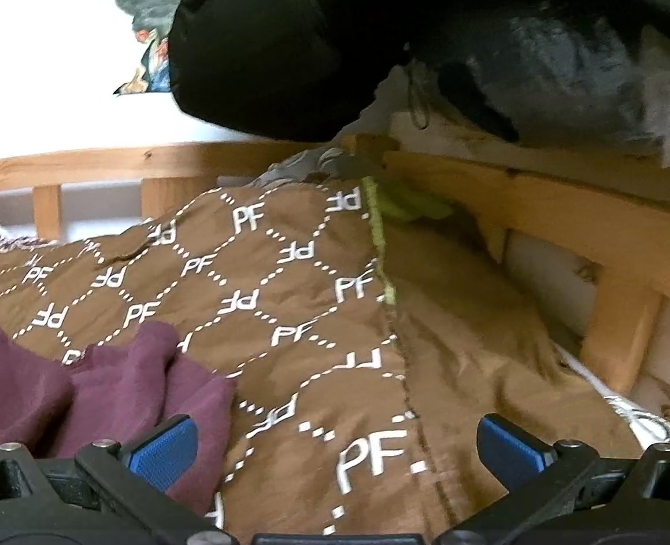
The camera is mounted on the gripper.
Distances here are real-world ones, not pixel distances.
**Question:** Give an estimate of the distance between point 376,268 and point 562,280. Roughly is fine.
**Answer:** Approx. 0.16 metres.

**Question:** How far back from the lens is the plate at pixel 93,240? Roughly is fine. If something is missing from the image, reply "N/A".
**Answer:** N/A

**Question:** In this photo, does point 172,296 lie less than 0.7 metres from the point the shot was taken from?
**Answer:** Yes.

